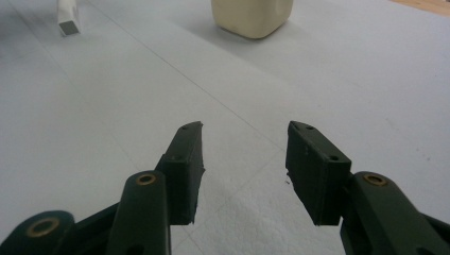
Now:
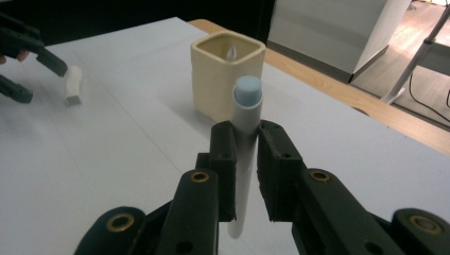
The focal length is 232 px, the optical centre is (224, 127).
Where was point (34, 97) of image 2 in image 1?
[24, 31]
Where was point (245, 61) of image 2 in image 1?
out of view
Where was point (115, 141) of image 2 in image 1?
[123, 67]
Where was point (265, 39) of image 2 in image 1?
out of view
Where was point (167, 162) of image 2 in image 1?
[189, 83]
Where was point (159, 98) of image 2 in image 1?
[170, 19]
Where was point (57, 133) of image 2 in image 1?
[55, 64]
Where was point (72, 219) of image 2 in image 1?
[82, 151]
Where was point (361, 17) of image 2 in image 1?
out of view
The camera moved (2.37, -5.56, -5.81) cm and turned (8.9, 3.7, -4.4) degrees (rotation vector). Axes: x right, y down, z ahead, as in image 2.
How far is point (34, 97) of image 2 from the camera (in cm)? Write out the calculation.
Match in image 1: (24, 31)
Lens distortion: small
Without the rotation = (24, 31) rotated by (-8.9, -3.7, 4.4) degrees = (16, 51)
Shift in y = 51 - 97 = -46 px
Pixels from centre = 51 - 127 = -76 px
Depth = (focal length · move down - pixels from centre · move ahead) / shift = (232 · (-5.56) - (-76) · (-5.81)) / (-46) = (-1289.92 - 441.56) / (-46) = -1731.48 / (-46) = 37.6 cm
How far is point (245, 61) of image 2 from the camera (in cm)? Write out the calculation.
Match in image 1: out of view, so can't triangulate
Depth ≈ 27.5 cm
